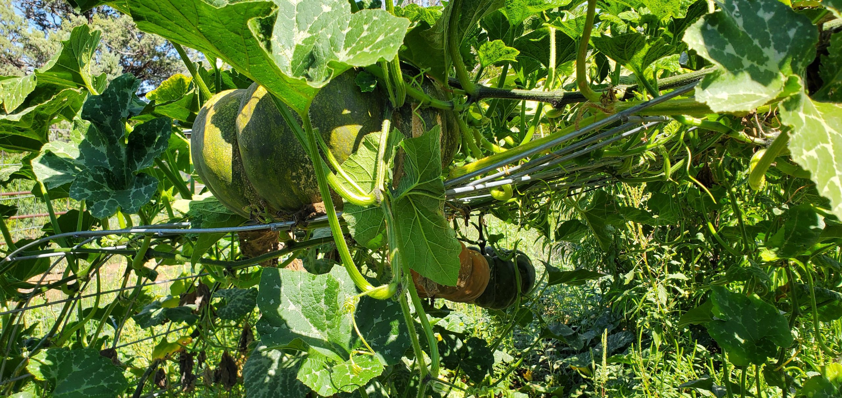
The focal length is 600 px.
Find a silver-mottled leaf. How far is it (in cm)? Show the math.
Position in the image: (117, 151)
Opposite edges: (110, 215), (124, 75)
Size in the image = sqrt((124 - 110)**2 + (215 - 75)**2) = 141 px
Physical size ~ 21.8 cm
Distance = focal length * physical size / size in the image = 600 * 21.8 / 141 = 92.8 cm
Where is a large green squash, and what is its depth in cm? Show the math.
Position in the image: (277, 154)
Opposite edges: (196, 164), (449, 111)
Size in the image = sqrt((449 - 196)**2 + (164 - 111)**2) = 258 px
Physical size ~ 31.9 cm
Distance = focal length * physical size / size in the image = 600 * 31.9 / 258 = 74.2 cm
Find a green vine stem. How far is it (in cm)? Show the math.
Position in the image: (329, 202)
Opposite edges: (274, 96), (375, 298)
Size in the image = sqrt((375 - 274)**2 + (298 - 96)**2) = 226 px
Physical size ~ 23.7 cm
Distance = focal length * physical size / size in the image = 600 * 23.7 / 226 = 62.9 cm
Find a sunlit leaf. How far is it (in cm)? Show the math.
Position in the image: (426, 212)
Opposite edges: (416, 138), (434, 281)
Size in the image = sqrt((434 - 416)**2 + (281 - 138)**2) = 144 px
Physical size ~ 17.1 cm
Distance = focal length * physical size / size in the image = 600 * 17.1 / 144 = 71.2 cm
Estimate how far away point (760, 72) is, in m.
0.478
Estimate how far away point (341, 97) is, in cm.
71.3
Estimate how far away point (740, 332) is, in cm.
97.3
